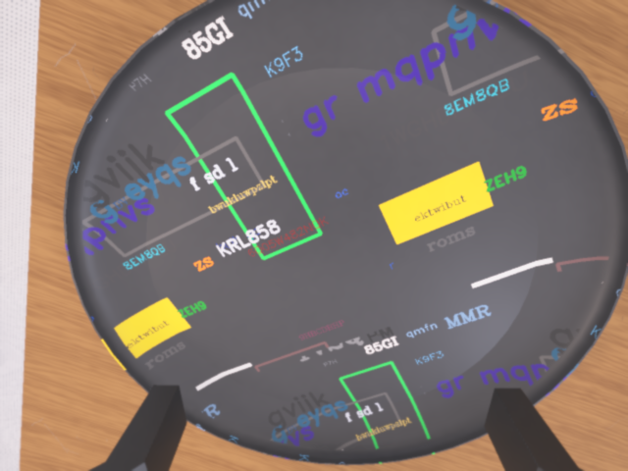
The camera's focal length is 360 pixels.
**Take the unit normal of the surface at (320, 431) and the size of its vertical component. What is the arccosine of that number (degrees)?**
20

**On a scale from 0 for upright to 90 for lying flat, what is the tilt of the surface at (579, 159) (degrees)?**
65

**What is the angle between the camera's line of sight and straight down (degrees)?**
26

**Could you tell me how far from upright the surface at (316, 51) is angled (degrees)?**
76

